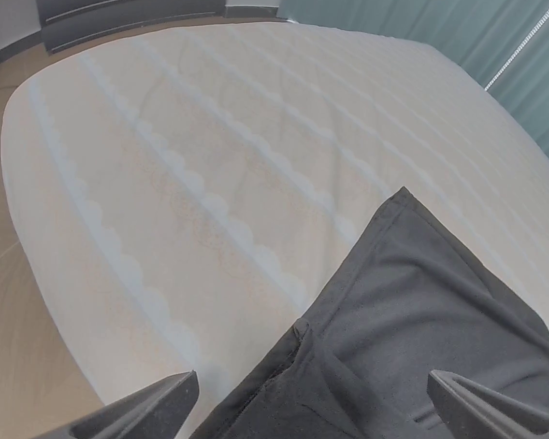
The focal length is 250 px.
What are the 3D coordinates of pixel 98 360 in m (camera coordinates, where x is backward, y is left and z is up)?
(-0.124, 0.111, -0.081)

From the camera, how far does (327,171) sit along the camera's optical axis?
0.25 m

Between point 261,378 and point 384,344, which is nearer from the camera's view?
point 261,378

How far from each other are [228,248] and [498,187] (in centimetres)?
46.9

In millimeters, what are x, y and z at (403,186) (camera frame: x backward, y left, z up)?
(-264, -145, 42)

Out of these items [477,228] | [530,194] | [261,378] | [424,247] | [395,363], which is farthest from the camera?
[530,194]

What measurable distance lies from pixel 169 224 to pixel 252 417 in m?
0.14

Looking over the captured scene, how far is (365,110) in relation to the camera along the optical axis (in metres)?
0.34

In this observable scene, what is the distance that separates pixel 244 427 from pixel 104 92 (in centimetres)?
34.2

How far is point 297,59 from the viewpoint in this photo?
1.269 ft

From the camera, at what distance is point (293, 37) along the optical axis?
0.45m

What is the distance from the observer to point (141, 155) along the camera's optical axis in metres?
0.21

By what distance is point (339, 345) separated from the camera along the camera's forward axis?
15.0cm

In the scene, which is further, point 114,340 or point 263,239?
point 263,239

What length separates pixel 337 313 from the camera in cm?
16.3

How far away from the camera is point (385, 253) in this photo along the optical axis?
0.20m

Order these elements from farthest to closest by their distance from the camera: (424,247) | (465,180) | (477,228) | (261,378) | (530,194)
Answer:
(530,194), (465,180), (477,228), (424,247), (261,378)

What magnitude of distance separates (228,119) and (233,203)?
0.11 metres

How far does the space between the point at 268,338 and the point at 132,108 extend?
0.848 ft

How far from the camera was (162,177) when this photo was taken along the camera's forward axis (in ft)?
0.67

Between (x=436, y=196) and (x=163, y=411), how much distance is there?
1.074 ft

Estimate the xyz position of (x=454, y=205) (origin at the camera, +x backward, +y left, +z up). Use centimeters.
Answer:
(-27.2, -22.7, 2.4)

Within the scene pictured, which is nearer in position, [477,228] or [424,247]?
[424,247]
